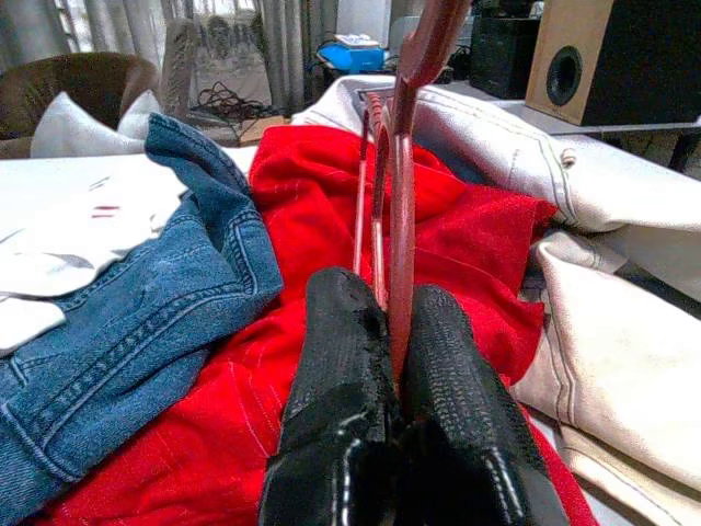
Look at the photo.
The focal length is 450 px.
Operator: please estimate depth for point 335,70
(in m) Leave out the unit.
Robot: 1.438
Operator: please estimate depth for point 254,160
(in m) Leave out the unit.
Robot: 0.309
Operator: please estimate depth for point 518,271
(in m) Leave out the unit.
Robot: 0.275
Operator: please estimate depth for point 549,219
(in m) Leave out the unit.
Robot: 0.288
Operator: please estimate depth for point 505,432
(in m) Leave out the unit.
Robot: 0.057
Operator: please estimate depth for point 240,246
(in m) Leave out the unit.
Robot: 0.263
